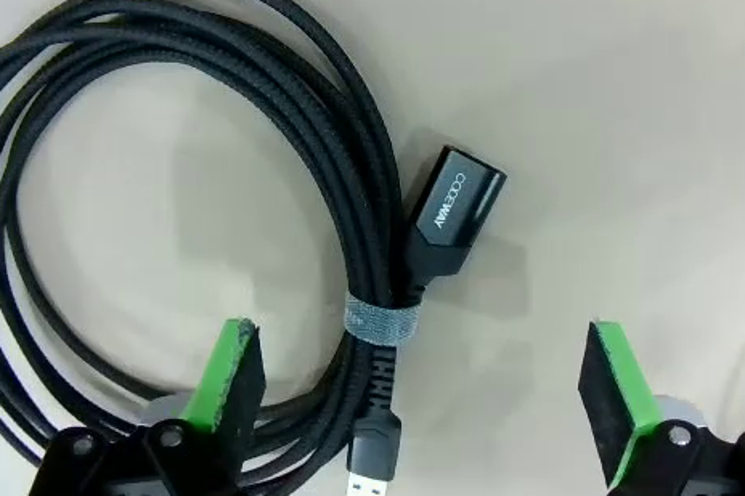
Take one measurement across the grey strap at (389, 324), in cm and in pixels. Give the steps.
True size ≈ 1.9 cm
Edges: (343, 318), (415, 328)
Apparent size = √((415 − 343)² + (328 − 318)²) = 73 px
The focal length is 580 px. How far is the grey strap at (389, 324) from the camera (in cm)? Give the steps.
Distance from the camera = focal length × true size ÷ apparent size = 580 × 1.9 ÷ 73 = 15.1 cm
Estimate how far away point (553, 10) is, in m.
0.14
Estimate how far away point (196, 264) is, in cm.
15.8
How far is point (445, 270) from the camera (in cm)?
14.7
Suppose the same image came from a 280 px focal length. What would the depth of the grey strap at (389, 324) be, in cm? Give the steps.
Distance from the camera = focal length × true size ÷ apparent size = 280 × 1.9 ÷ 73 = 7.3 cm
